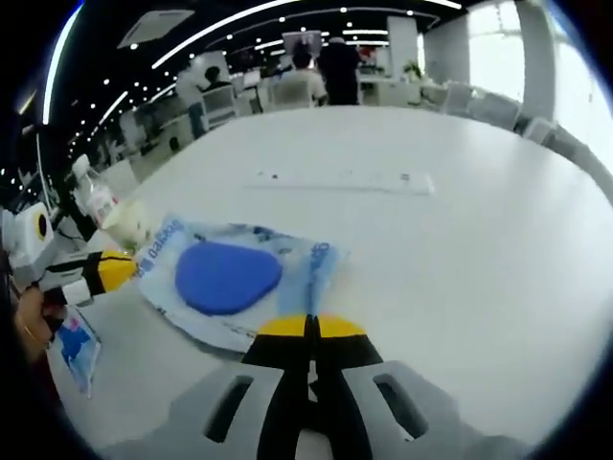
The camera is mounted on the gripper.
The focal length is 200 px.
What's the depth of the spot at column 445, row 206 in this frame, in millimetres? About 211 mm from the camera.
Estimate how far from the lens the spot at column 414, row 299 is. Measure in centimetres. The depth is 13.9 cm.
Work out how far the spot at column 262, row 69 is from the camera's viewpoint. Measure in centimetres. The depth is 255.2 cm.
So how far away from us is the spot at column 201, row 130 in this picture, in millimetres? The depth is 2565 mm.
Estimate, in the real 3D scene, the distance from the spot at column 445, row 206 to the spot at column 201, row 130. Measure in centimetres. I get 332.8 cm.
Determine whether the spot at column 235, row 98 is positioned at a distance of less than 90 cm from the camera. nope
